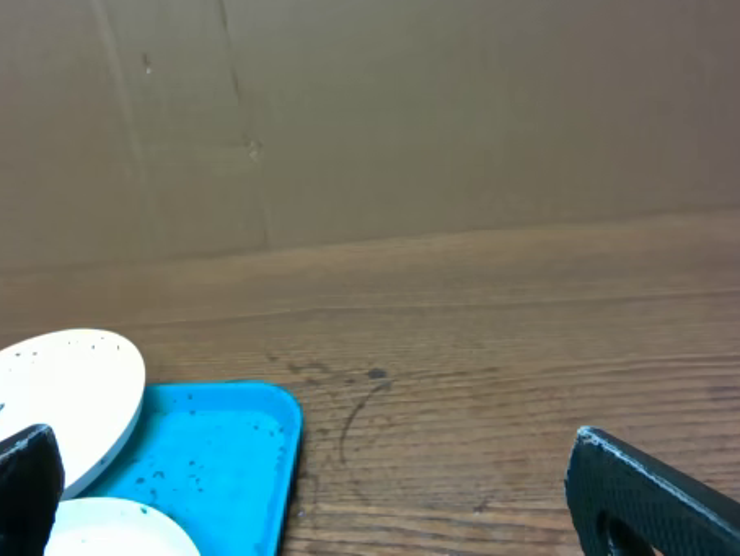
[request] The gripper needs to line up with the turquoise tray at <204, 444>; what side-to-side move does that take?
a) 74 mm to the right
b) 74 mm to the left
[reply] b) 74 mm to the left
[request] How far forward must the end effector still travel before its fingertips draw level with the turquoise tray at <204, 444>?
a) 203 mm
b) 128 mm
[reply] a) 203 mm
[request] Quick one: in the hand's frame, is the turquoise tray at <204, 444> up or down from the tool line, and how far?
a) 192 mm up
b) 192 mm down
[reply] b) 192 mm down
